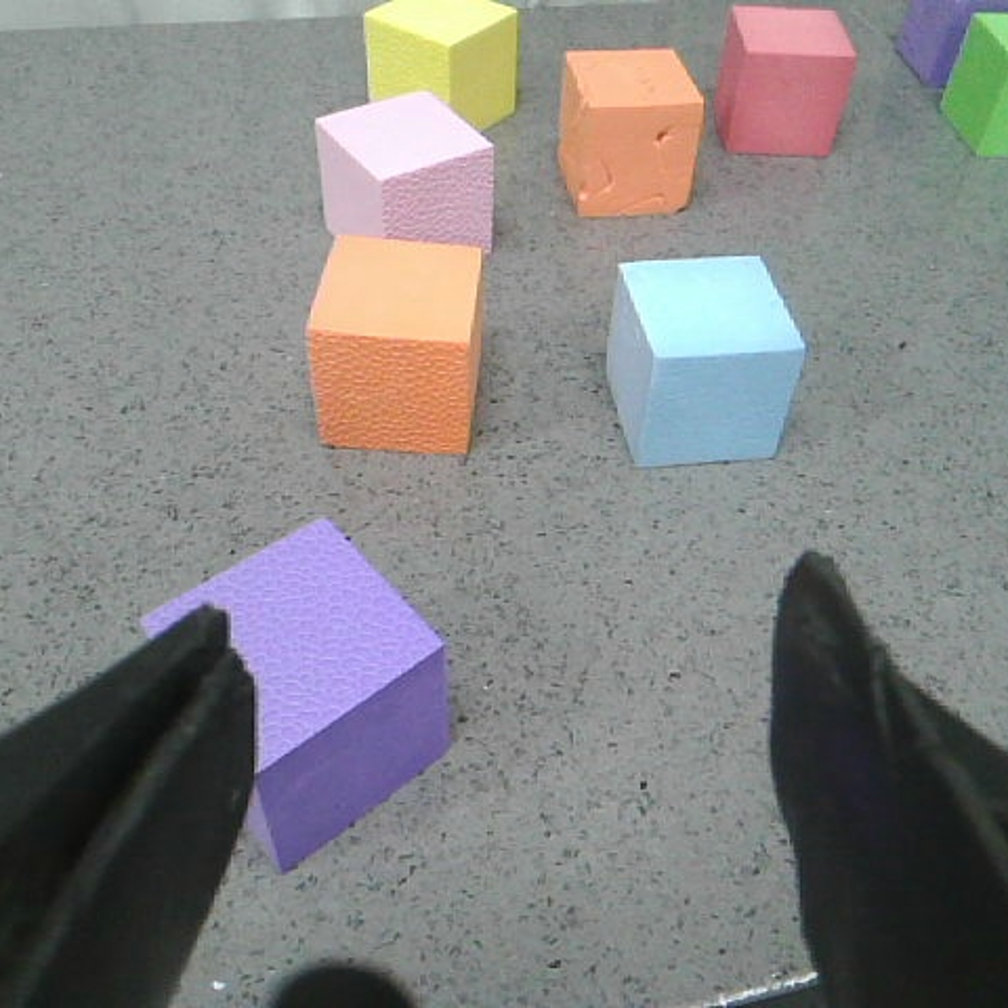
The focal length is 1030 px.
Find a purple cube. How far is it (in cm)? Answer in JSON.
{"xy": [345, 660], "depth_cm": 27.4}
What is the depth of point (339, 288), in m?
0.384
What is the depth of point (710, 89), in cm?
64.5
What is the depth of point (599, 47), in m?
0.679
